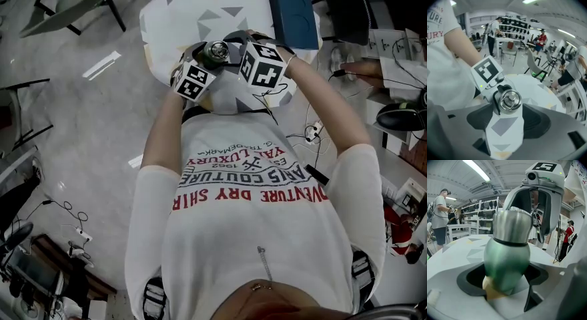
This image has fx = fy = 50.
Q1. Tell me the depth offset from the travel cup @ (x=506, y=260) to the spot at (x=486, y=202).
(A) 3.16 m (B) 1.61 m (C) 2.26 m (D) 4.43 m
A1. (B) 1.61 m

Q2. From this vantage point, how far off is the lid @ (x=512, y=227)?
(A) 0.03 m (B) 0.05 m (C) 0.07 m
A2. (B) 0.05 m

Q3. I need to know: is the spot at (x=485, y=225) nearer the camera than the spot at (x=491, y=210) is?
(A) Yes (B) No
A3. (B) No

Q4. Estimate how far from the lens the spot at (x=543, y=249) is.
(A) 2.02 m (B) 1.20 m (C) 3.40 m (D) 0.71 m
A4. (A) 2.02 m

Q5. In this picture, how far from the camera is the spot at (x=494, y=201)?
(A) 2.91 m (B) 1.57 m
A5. (B) 1.57 m

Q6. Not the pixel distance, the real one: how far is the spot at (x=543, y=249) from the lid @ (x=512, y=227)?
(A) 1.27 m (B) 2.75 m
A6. (B) 2.75 m

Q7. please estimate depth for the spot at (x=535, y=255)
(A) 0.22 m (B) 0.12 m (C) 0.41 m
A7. (A) 0.22 m

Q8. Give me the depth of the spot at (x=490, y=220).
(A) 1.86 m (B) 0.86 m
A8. (A) 1.86 m

